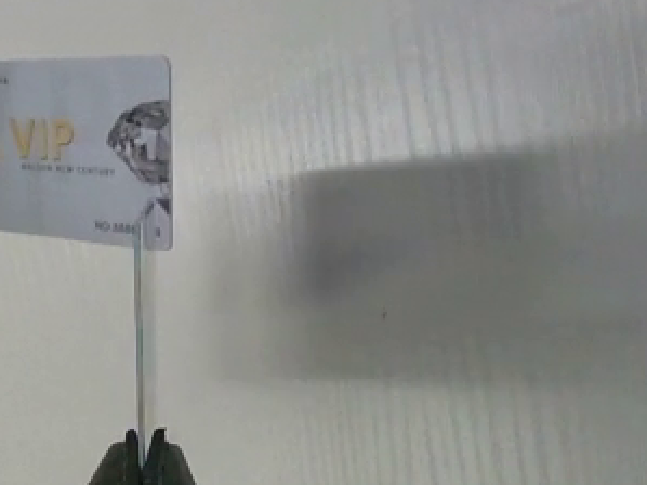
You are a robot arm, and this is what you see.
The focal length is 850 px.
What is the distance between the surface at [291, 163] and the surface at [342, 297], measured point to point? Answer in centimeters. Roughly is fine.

4

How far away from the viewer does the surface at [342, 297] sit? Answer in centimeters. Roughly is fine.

22

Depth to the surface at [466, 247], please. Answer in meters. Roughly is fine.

0.20

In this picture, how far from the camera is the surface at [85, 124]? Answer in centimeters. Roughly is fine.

25

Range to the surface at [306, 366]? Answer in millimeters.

228

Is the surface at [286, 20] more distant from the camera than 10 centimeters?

yes

